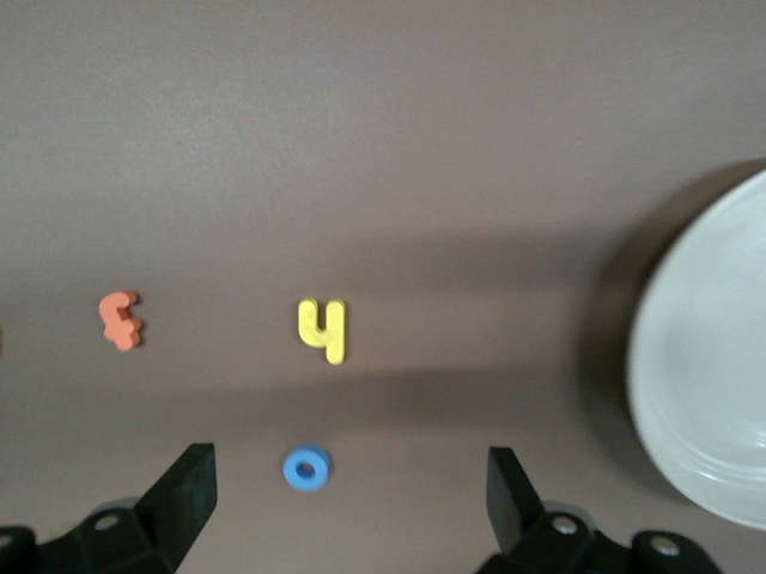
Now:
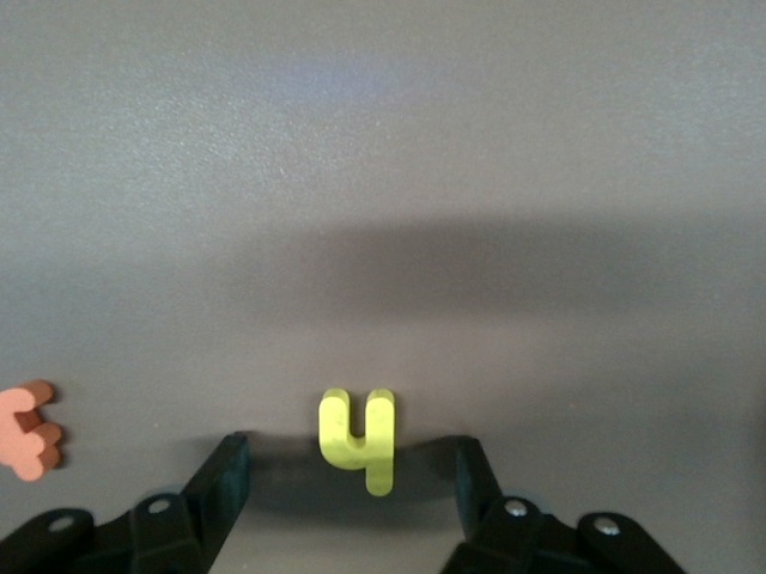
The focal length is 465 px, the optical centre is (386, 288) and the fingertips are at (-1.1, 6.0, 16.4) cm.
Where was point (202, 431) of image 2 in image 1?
[228, 324]
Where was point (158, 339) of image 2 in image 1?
[202, 267]
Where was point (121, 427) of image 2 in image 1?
[177, 321]
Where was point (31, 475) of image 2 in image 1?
[125, 347]
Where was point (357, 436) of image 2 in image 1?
[321, 327]
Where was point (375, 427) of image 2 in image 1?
[332, 320]
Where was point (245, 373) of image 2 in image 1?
[255, 288]
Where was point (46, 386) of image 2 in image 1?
[133, 294]
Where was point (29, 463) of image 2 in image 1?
[124, 339]
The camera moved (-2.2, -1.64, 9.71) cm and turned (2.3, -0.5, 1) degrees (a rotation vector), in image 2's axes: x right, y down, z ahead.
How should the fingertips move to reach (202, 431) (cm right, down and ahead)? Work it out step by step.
Match in image 1: (228, 324)
Lens distortion: small
Without the rotation = (228, 324) rotated by (-2.3, 0.5, -1) degrees = (233, 345)
Shift in y = 345 − 431 = -86 px
Pixels from centre = 345 − 288 = 57 px
Depth = (focal length × move down − pixels from centre × move ahead) ÷ shift = (465 × (-1.64) − 57 × 9.71) ÷ (-86) = (-762.6 − 553.47) ÷ (-86) = -1316.07 ÷ (-86) = 15.3 cm
Right of the camera = (x − centre x) × depth ÷ focal length = (202 − 386) × 15.3 ÷ 465 = -6.1 cm
Down from the camera = (y − centre y) × depth ÷ focal length = (431 − 288) × 15.3 ÷ 465 = 4.7 cm
From the fingertips = (right, down, depth) − fingertips = (-6.1, 4.7, 15.3) − (-1.1, 6.0, 16.4) = (-5.0, -1.3, -1.1) cm
Would closing now pinch that exact spot? maybe
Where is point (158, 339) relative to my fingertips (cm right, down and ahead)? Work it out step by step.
Match in image 1: (202, 267)
Lens distortion: small
Without the rotation = (202, 267) rotated by (-2.3, 0.5, -1) degrees = (207, 289)
Shift in y = 289 − 339 = -50 px
Pixels from centre = 289 − 288 = 1 px
Depth = (focal length × move down − pixels from centre × move ahead) ÷ shift = (465 × (-1.64) − 1 × 9.71) ÷ (-50) = (-762.6 − 9.71) ÷ (-50) = -772.31 ÷ (-50) = 15.4 cm
Right of the camera = (x − centre x) × depth ÷ focal length = (158 − 386) × 15.4 ÷ 465 = -7.6 cm
Down from the camera = (y − centre y) × depth ÷ focal length = (339 − 288) × 15.4 ÷ 465 = 1.7 cm
From the fingertips = (right, down, depth) − fingertips = (-7.6, 1.7, 15.4) − (-1.1, 6.0, 16.4) = (-6.5, -4.3, -1.0) cm
Would closing now pinch that exact spot? no
